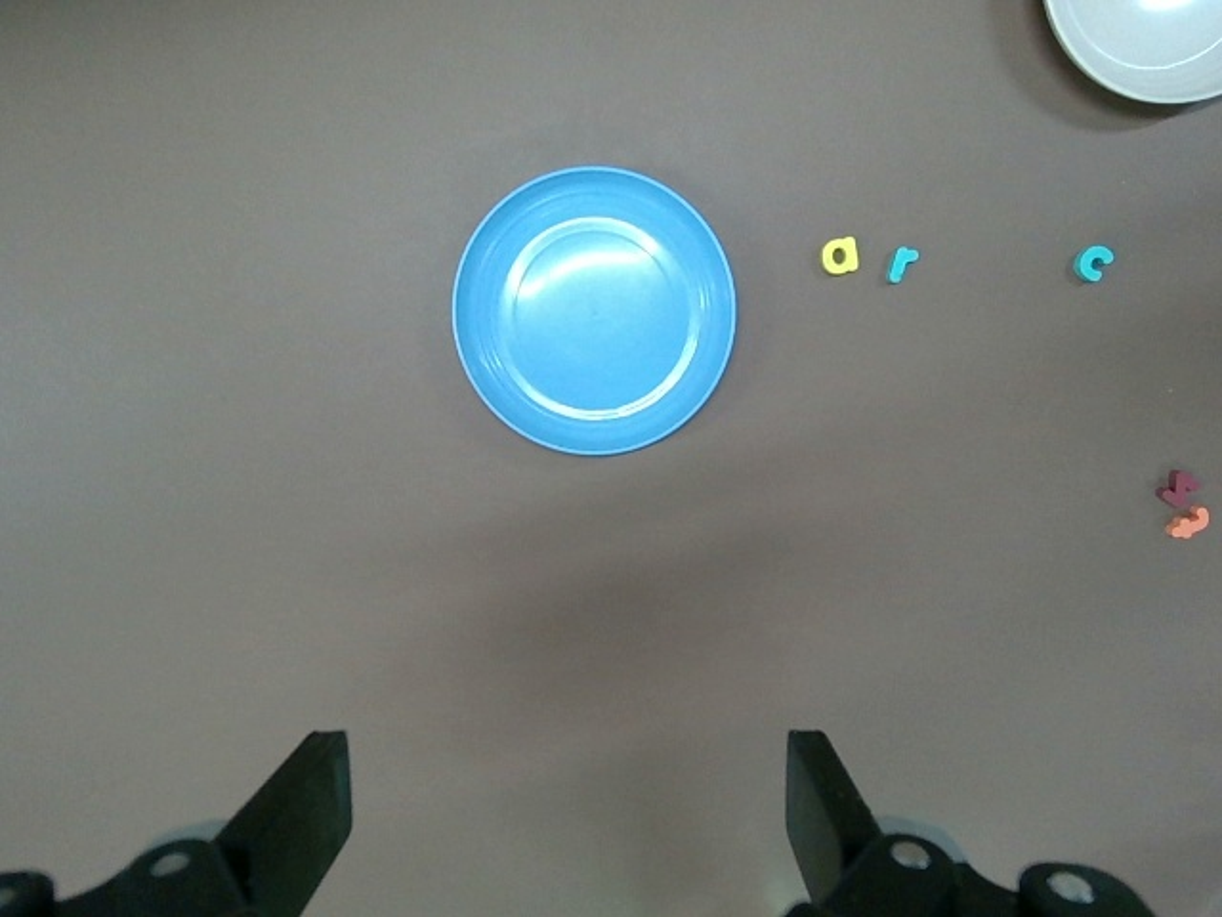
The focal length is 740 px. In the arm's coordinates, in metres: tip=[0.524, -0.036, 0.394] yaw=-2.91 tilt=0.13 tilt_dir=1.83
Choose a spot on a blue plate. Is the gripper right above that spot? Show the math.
Blue plate: at (592, 285)
Where the gripper would land: (600, 439)
Error right in the image ~ -0.003 m
Error up in the image ~ 0.109 m
Image right, in the arm's axes = (cos(yaw), sin(yaw)) = (cos(-2.91), sin(-2.91)) = (-0.973, -0.230)
Image up, in the arm's axes = (-sin(yaw), cos(yaw)) = (0.230, -0.973)
Move = error right * image right + error up * image up = -0.003 * (-0.973, -0.230) + 0.109 * (0.230, -0.973) = (0.028, -0.105) m
Target = tip + move = (0.524, -0.036) + (0.028, -0.105) = (0.552, -0.141) m
Length of the move = sqrt(0.028**2 + (-0.105)**2) = 0.109 m
Lined up (within 0.02 m)? 0.109 >= 0.02, so no
